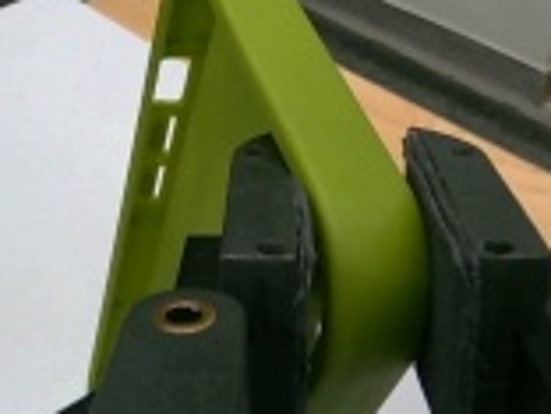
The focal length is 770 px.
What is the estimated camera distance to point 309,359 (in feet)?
0.288

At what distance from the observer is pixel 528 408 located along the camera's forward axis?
0.249ft

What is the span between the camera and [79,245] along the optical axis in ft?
1.292

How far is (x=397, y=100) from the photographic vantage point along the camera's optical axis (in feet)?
1.726

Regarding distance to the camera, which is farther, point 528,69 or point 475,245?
point 528,69

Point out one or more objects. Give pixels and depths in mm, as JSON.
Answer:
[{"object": "case", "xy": [284, 132], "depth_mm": 95}]

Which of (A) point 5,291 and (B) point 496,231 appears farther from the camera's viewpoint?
(A) point 5,291

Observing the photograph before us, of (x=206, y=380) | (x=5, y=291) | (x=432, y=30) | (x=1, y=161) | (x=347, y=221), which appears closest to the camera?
(x=206, y=380)

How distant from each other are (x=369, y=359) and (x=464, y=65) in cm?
165.1

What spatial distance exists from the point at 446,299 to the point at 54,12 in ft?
1.768

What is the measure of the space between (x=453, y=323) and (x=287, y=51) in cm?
5.5

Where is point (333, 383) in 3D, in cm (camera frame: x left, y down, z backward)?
(-0.7, 2.0, -8.7)

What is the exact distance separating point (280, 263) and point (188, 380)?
16mm

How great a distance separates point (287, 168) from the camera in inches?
3.69

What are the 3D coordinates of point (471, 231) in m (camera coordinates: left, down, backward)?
(-0.020, 0.002, -0.078)

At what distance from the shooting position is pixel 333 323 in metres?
0.085

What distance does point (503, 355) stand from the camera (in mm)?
76

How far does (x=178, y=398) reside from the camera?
0.198 ft
